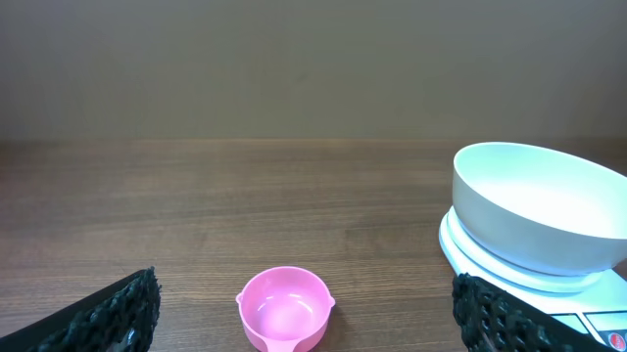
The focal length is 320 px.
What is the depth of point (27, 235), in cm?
35.3
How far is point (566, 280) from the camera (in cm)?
26.8
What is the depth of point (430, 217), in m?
0.410
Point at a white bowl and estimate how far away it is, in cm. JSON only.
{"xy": [541, 199], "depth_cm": 36.1}
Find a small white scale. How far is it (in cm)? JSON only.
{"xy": [582, 299], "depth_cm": 27.6}
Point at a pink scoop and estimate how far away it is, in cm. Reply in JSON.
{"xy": [286, 302], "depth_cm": 28.3}
